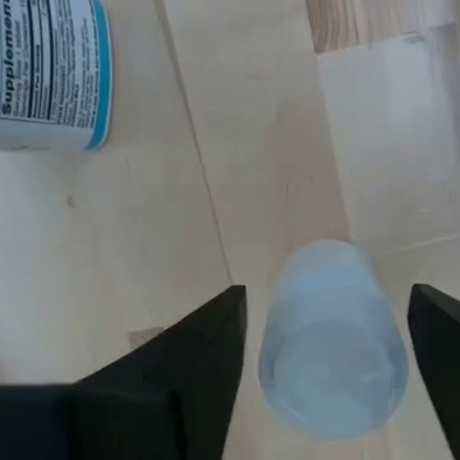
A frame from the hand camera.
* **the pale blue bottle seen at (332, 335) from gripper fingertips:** 2.3 centimeters.
